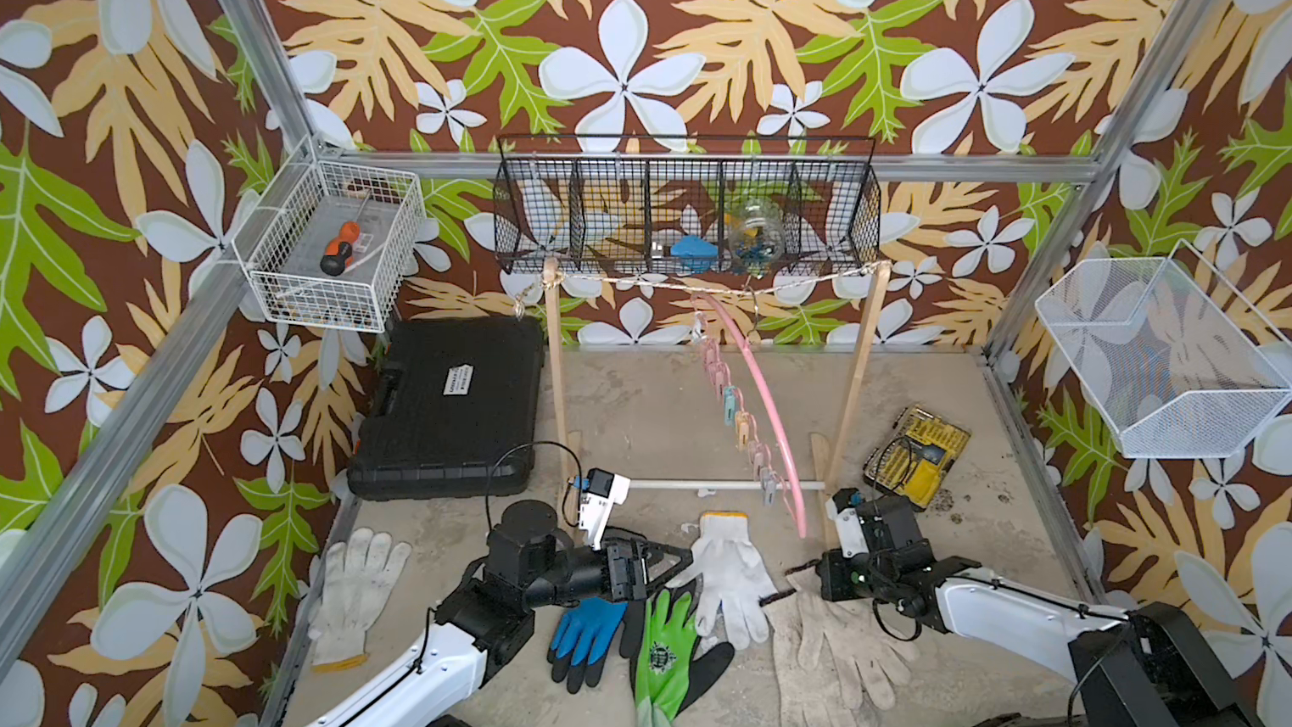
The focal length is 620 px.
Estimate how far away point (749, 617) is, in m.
0.891
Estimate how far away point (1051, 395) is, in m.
1.110
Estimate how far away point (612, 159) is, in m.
0.933
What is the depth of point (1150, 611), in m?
0.484
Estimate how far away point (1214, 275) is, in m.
0.763
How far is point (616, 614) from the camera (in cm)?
85.5
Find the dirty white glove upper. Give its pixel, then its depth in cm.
(857, 640), 86.3 cm
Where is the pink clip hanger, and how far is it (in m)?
(793, 496), 0.723 m
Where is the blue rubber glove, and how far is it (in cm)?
(577, 651), 83.5 cm
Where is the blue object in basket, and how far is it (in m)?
(698, 256), 0.956 m
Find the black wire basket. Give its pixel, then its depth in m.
(653, 206), 0.991 m
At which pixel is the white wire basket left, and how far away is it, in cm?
(332, 243), 82.7 cm
